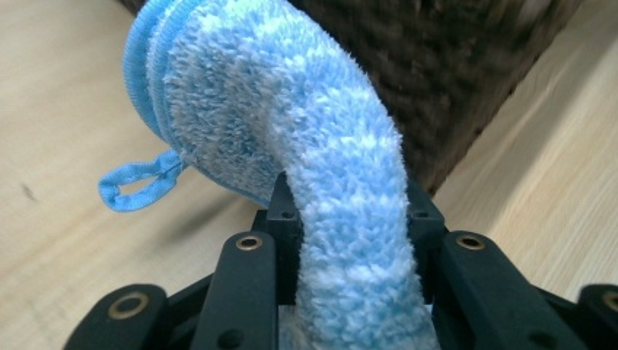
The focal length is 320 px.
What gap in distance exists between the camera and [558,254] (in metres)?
0.165

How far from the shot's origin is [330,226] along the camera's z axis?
0.225 feet

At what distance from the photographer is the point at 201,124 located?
3.75 inches

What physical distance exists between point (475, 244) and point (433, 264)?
0.011 meters

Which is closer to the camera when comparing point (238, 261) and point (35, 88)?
point (238, 261)

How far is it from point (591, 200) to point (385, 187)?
182 millimetres

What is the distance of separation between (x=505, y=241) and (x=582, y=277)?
0.038 m

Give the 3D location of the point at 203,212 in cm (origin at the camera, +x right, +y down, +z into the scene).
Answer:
(-5.9, 2.1, 17.7)

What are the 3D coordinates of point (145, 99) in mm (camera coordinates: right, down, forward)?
(-50, -23, 97)

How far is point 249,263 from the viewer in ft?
0.214

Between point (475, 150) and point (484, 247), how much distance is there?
14.6 centimetres

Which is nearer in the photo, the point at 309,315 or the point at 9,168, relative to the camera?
the point at 309,315

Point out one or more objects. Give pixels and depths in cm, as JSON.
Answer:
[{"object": "fluffy light-blue cloth", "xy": [292, 110], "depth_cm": 7.5}]

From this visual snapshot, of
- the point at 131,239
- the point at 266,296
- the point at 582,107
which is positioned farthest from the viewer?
the point at 582,107

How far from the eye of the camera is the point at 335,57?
76 mm

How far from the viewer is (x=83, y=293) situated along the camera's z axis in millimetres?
155

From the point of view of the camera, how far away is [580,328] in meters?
0.061

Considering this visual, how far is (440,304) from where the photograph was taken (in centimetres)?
7.3
